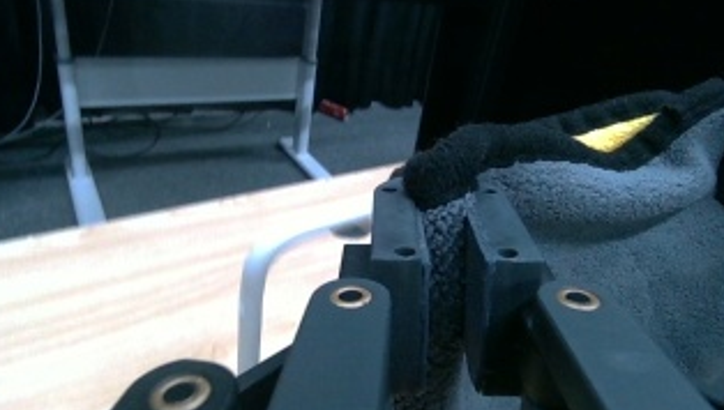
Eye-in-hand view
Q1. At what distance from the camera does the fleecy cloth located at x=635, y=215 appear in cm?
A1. about 15 cm

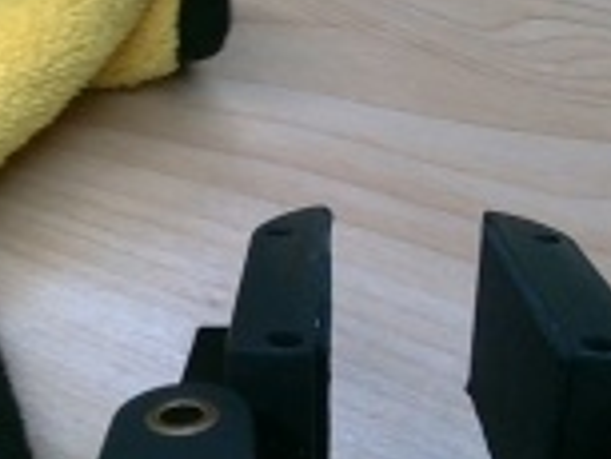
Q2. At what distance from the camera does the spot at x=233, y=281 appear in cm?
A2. about 16 cm

